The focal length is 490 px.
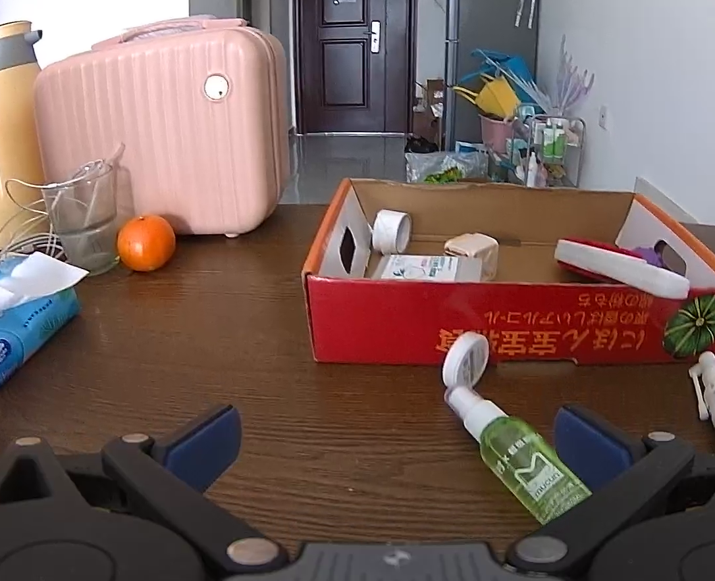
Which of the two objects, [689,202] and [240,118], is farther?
[689,202]

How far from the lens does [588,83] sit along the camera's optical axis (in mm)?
1824

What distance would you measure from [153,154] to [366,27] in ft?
14.475

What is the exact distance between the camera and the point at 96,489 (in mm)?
84

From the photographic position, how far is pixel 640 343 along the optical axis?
32.1 cm

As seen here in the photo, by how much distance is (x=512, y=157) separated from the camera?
2.250 m

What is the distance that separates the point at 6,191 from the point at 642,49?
1723 mm

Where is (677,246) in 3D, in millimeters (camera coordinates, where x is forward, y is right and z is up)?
(394, 301, 42)

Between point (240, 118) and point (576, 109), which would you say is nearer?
point (240, 118)

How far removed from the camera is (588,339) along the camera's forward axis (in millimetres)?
323

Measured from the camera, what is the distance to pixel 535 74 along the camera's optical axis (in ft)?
8.811

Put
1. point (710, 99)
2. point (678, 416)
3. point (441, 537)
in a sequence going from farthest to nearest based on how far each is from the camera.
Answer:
point (710, 99) > point (678, 416) > point (441, 537)

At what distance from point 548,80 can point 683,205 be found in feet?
5.317

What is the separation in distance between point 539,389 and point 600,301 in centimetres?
7.3

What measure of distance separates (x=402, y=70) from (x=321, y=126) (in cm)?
98.7

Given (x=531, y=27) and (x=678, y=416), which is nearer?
(x=678, y=416)

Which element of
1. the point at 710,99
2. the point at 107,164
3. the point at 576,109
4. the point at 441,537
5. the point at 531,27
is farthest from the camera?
the point at 531,27

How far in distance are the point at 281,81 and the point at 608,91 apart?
1577 millimetres

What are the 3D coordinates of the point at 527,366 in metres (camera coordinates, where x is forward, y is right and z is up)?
(0.341, 0.123, -0.056)

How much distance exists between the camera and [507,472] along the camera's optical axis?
0.768ft

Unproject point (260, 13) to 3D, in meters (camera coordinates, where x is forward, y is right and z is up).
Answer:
(3.563, -0.843, 2.275)

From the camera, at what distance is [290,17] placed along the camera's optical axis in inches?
166.38

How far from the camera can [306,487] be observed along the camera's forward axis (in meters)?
0.256
